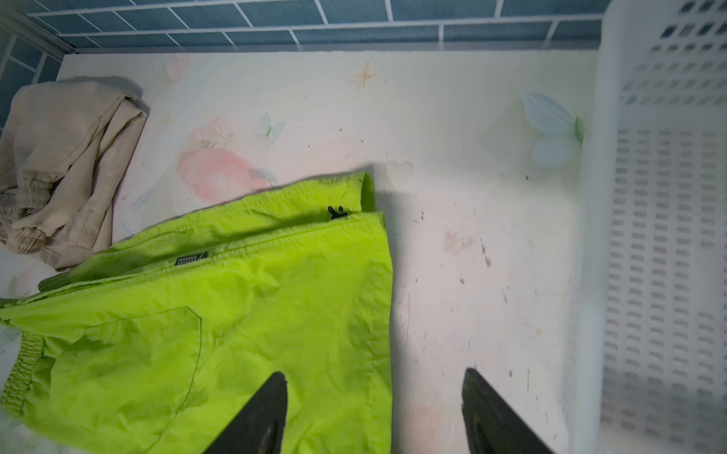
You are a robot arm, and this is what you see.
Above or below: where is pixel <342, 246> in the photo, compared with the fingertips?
Above

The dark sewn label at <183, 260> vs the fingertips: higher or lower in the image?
Higher

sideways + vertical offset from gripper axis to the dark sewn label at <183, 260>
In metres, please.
Left: 0.228 metres / down: 0.082 metres

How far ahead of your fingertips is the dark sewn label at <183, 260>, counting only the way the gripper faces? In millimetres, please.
211 millimetres

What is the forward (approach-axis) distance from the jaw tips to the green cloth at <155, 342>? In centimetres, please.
17.1 centimetres

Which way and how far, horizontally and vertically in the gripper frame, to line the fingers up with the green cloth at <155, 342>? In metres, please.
Left: 0.266 metres / down: 0.170 metres

